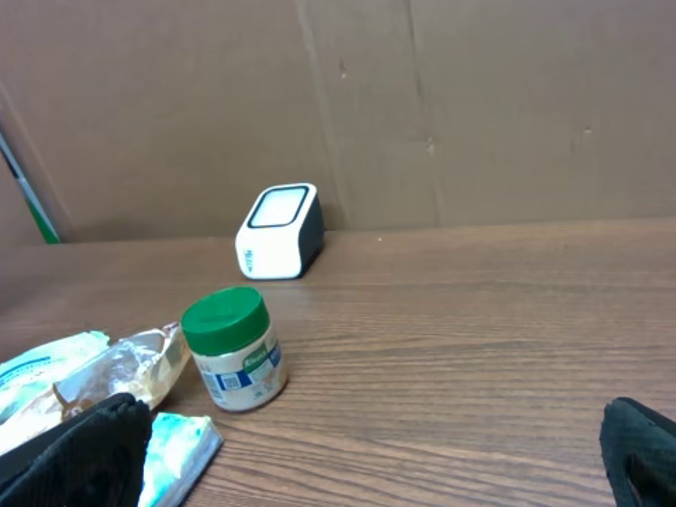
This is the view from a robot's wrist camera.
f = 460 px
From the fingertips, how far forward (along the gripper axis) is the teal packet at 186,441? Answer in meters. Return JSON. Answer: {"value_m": 0.16}
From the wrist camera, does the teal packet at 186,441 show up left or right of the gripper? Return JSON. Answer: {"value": "left"}
